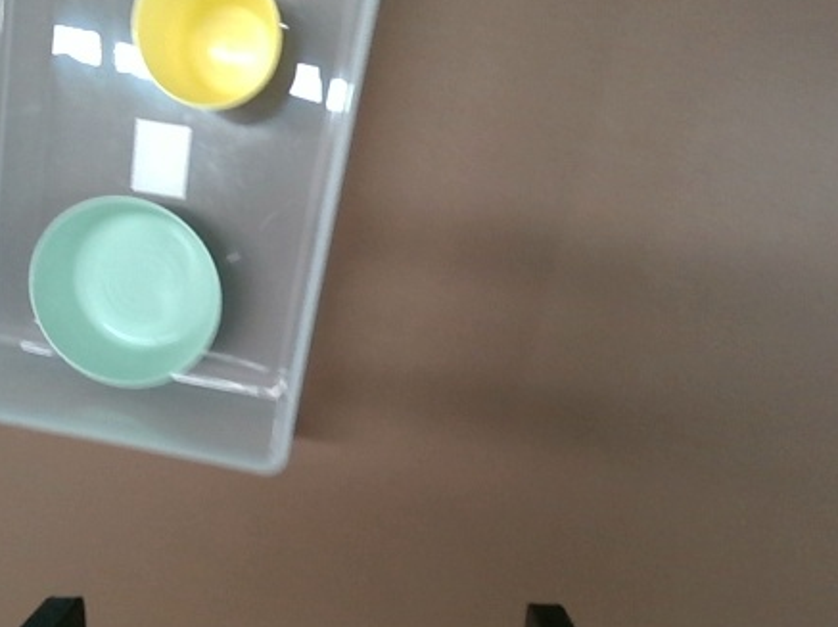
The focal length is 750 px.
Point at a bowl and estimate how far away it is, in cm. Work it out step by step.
Position in the image: (125, 288)
Opposite edges: (74, 208), (175, 373)
Size in the image = sqrt((175 - 74)**2 + (373 - 208)**2) = 193 px
True size ~ 12.3 cm
Distance = focal length * true size / size in the image = 750 * 12.3 / 193 = 47.8 cm
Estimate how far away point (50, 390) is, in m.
0.472
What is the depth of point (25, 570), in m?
0.567
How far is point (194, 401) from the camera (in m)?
0.502
